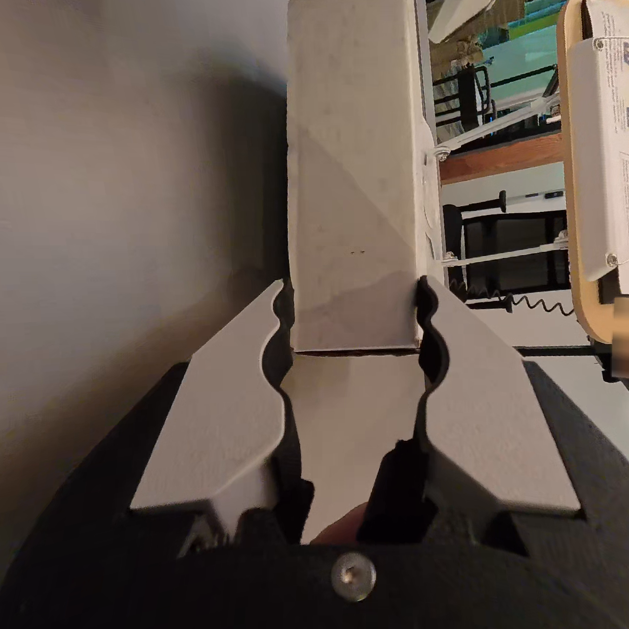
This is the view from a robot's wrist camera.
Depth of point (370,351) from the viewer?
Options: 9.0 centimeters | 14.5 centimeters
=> 14.5 centimeters
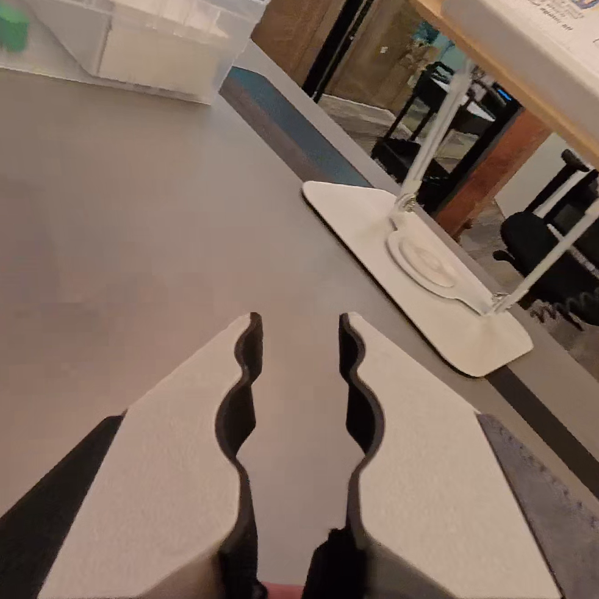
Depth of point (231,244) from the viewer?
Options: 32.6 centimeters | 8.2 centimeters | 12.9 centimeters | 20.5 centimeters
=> 32.6 centimeters
